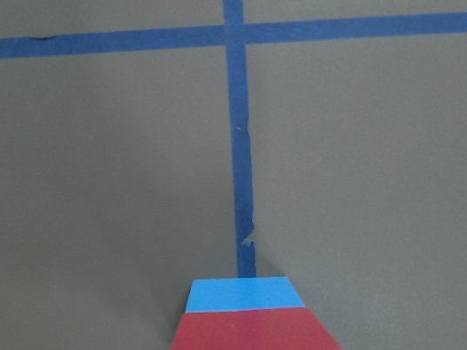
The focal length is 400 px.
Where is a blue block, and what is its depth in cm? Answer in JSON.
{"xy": [212, 295], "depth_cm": 18.2}
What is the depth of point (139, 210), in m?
0.210
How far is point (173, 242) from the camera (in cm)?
21.1
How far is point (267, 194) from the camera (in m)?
0.210
